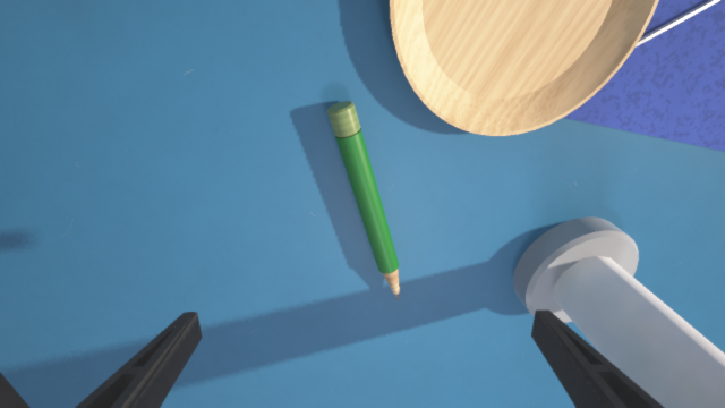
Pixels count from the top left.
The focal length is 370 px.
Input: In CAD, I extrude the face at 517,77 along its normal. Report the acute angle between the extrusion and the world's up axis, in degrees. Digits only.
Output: 0
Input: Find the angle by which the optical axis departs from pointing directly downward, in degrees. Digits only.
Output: 32
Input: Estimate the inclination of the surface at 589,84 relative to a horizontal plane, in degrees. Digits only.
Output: 33
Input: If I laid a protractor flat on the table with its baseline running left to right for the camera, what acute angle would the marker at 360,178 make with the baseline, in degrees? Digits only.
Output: 75
